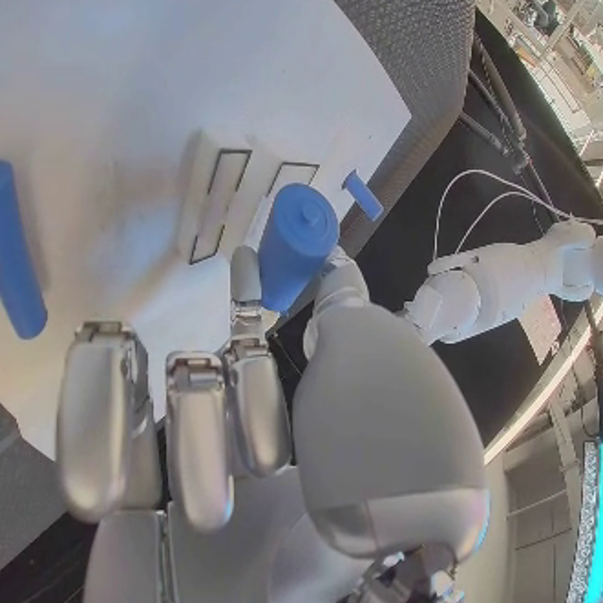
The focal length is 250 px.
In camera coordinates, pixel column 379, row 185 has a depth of 0.385 m.
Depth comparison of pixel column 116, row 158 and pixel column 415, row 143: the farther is pixel column 415, row 143.
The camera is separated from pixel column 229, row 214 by 0.124 m.
